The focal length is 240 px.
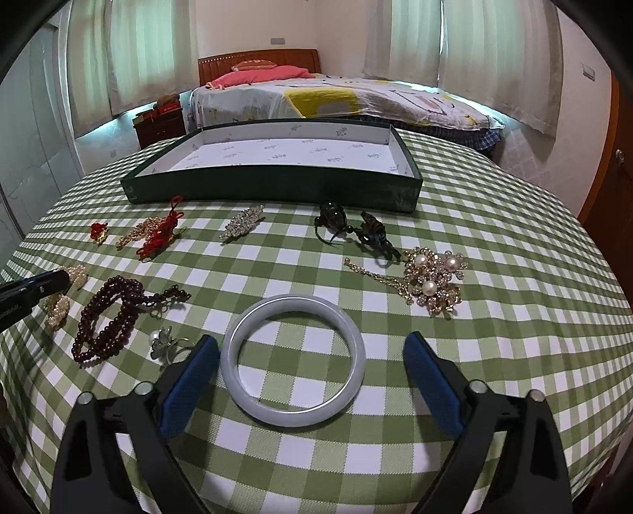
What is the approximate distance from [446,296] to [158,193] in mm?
287

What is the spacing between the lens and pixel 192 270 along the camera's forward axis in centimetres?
15.7

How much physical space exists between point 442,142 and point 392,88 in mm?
768

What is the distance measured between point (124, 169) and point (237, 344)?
19.23 inches

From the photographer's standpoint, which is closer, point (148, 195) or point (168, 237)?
point (168, 237)

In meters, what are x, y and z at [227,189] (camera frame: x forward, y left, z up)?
(0.210, 0.077, 0.077)

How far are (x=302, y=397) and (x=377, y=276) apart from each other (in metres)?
0.087

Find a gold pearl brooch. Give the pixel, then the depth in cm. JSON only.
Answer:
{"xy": [433, 281], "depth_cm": 13.2}

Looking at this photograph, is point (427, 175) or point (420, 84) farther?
point (420, 84)

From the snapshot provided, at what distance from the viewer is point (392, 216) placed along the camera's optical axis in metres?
0.195

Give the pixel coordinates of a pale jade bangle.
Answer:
[293,360]

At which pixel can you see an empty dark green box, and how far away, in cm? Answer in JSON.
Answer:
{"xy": [277, 188], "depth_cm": 20.2}

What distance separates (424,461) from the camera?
0.072 meters

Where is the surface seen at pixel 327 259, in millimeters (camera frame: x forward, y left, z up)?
(161, -12, 8)

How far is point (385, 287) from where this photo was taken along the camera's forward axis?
14.3 centimetres

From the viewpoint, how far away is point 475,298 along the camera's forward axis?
134mm

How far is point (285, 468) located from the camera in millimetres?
76

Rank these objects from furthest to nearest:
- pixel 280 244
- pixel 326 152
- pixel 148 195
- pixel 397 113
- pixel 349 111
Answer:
pixel 397 113, pixel 349 111, pixel 326 152, pixel 148 195, pixel 280 244

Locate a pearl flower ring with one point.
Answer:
(162, 342)

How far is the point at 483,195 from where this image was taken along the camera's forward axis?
0.234 metres

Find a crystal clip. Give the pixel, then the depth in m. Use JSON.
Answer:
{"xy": [241, 223], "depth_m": 0.186}

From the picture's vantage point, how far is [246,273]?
0.503 feet
